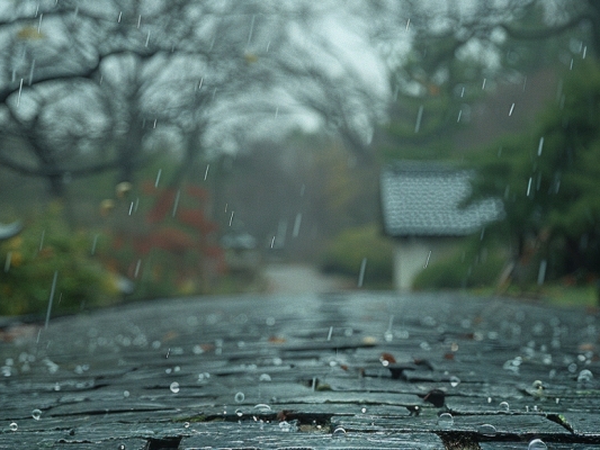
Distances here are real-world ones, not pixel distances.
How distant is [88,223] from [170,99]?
827cm

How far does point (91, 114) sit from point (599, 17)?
14.3 meters

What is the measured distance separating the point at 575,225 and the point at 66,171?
8962 mm

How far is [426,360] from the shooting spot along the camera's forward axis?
3.92 m

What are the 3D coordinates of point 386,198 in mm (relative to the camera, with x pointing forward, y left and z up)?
(21680, -2909, 889)

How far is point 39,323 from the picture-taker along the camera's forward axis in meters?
8.23

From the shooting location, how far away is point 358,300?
10878mm

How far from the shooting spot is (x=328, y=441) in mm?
2123

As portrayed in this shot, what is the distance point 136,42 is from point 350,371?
9.16m

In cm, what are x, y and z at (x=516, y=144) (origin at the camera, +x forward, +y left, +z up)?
(1407, -470, 175)

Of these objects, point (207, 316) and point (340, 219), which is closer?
point (207, 316)

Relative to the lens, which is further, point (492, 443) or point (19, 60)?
point (19, 60)

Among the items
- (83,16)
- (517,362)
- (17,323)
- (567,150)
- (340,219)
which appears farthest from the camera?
(340,219)

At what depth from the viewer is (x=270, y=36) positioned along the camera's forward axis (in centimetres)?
2359

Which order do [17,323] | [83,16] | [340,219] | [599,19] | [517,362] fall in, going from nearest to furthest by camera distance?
[517,362]
[17,323]
[83,16]
[599,19]
[340,219]

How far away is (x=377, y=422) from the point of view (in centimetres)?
239

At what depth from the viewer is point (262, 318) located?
24.4ft

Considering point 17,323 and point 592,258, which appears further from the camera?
point 592,258

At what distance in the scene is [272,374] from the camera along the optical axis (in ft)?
11.7

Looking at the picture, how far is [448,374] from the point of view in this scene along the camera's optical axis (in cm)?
346

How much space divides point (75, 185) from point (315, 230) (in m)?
19.4

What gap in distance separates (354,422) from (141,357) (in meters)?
2.55

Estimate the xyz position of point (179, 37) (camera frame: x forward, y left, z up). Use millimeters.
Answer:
(11276, 2105, 3275)
